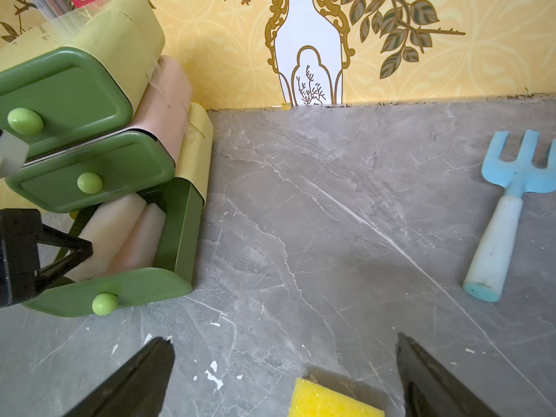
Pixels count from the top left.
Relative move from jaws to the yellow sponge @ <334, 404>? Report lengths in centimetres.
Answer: 4.4 centimetres to the right / 12.2 centimetres down / 4.4 centimetres forward
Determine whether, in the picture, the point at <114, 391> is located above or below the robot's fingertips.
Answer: below
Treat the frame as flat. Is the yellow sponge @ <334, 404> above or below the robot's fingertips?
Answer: below
